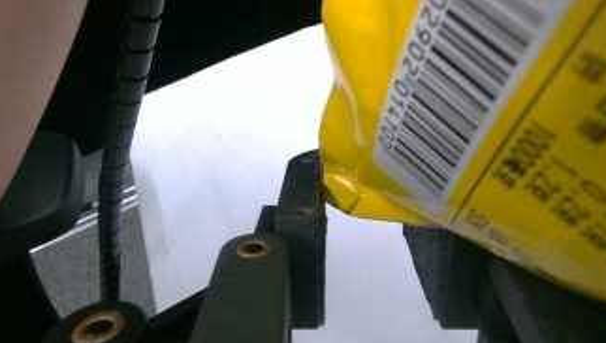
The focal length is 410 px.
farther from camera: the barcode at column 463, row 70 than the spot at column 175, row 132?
No
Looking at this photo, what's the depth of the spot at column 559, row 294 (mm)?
60 millimeters
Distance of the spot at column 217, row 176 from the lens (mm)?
287 millimeters
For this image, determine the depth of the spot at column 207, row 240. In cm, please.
25.6 centimeters
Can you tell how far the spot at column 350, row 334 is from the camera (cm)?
20.0 centimeters
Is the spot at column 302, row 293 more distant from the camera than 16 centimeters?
No
